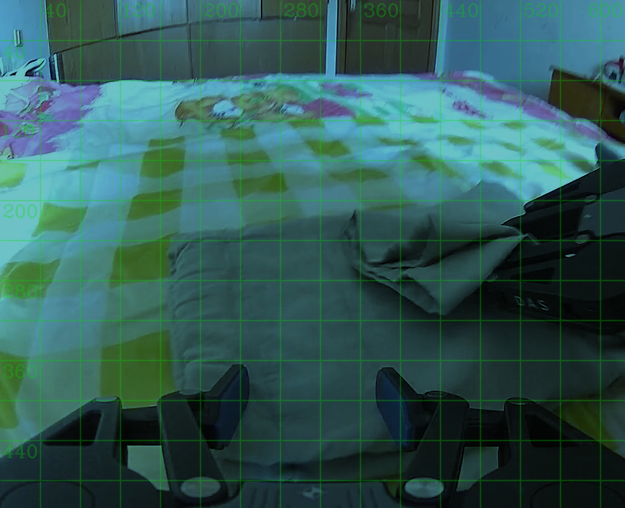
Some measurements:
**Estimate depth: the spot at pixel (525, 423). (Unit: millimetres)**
Roughly 74 mm

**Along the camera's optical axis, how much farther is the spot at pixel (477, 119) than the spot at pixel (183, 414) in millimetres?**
Roughly 649 mm

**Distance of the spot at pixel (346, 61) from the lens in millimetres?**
Roughly 2690 mm

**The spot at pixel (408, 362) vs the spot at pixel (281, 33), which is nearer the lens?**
The spot at pixel (408, 362)

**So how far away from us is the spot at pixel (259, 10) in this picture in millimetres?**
Roughly 1903 mm

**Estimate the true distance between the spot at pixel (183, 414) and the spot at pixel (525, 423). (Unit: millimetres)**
Roughly 83 mm

